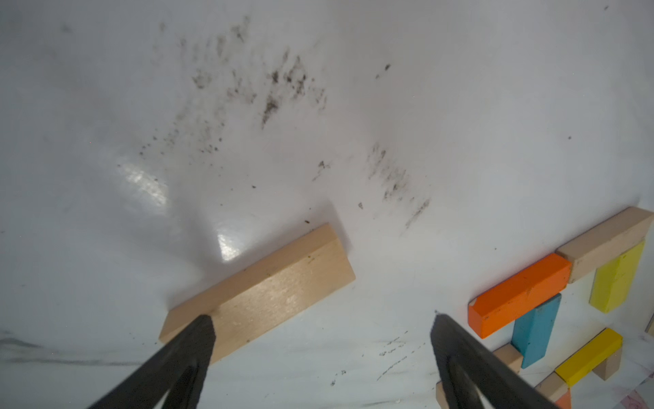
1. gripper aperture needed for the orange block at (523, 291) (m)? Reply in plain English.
0.030 m wide.
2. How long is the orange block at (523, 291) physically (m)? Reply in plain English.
It's 0.092 m long.
